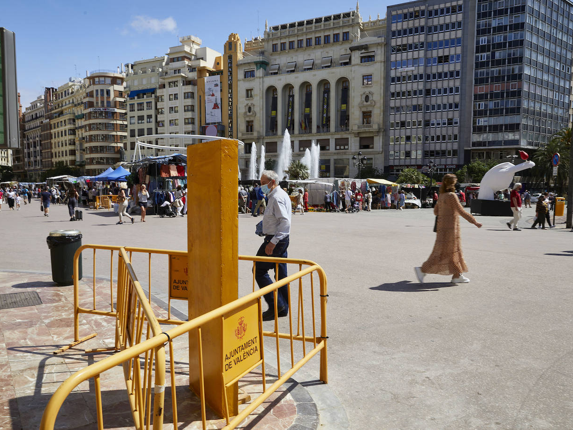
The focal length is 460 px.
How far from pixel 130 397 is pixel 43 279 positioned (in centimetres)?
546

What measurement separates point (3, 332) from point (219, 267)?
318 cm

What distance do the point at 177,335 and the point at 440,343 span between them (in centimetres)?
319

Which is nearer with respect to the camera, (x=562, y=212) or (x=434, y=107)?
(x=562, y=212)

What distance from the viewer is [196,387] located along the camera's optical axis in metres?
3.28

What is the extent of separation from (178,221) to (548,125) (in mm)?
71156

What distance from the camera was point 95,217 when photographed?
2304 centimetres

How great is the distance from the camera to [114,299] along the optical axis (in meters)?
6.15

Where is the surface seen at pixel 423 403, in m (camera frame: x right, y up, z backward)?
(0.98, -1.36, -3.30)

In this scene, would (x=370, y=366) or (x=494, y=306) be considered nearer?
(x=370, y=366)

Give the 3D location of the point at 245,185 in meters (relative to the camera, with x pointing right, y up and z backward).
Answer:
(-3.25, 2.32, -36.08)

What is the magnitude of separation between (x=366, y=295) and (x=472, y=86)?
235 feet

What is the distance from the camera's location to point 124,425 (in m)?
2.92

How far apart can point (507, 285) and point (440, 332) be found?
280 centimetres

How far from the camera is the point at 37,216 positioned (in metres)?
24.1

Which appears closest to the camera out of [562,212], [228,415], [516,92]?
[228,415]

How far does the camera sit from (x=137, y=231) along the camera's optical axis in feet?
50.4

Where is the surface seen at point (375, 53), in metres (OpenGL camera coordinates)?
(14.72, 26.79, -75.98)

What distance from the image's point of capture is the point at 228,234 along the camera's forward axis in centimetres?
293

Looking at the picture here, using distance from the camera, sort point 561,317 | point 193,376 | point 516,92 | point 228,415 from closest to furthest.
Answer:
point 228,415 → point 193,376 → point 561,317 → point 516,92

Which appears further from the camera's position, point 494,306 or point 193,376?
point 494,306

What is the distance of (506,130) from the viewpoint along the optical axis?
67.4 metres

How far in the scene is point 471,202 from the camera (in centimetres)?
2767
